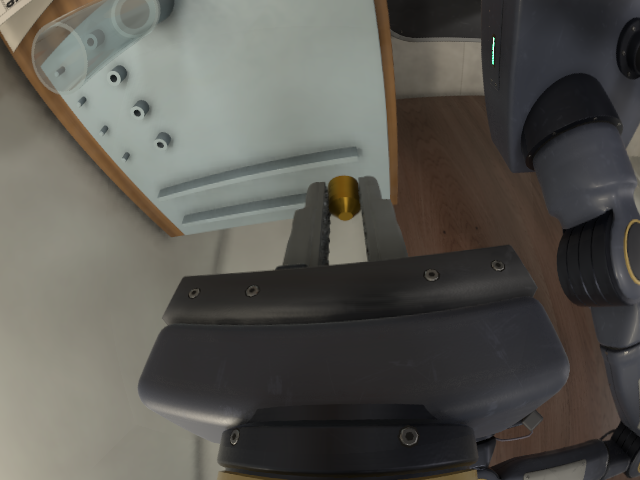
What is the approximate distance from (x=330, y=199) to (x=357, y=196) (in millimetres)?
15

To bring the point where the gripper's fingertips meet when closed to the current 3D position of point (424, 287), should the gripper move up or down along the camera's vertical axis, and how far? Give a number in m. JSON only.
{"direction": "down", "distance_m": 0.040}

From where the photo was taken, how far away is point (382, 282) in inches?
2.77

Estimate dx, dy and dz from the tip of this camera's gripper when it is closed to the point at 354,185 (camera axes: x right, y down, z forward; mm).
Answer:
(5, -3, -8)

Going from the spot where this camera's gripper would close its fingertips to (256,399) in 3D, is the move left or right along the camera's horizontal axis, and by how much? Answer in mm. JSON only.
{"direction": "left", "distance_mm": 27}

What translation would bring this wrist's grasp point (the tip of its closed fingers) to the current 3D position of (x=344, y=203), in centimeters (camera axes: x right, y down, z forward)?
(-0.1, 0.8, -1.5)

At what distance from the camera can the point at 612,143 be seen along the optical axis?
154mm

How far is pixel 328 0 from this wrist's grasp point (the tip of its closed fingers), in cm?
20.8

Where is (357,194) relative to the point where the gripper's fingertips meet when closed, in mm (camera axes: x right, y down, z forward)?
(7, 2, -10)

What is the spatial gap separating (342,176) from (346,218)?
2.5 centimetres

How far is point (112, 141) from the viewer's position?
0.318 metres

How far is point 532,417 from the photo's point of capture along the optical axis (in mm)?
212

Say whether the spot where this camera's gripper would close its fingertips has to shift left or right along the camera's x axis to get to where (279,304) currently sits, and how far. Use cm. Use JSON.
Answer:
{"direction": "left", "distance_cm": 2.5}

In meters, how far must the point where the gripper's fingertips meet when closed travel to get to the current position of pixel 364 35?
0.199

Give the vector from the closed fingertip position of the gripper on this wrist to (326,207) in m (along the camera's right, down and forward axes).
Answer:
(-0.011, 0.010, -0.014)

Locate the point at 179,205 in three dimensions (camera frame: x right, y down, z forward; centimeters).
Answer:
(-26.2, -6.4, 46.0)

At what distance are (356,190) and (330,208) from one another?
18 mm

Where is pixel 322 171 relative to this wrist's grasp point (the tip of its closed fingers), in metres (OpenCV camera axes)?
(-0.010, -0.075, 0.241)

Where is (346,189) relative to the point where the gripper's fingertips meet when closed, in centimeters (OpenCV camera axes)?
(0.0, 0.0, -1.2)

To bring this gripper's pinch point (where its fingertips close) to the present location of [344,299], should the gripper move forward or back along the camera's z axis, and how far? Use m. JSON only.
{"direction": "back", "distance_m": 0.093}
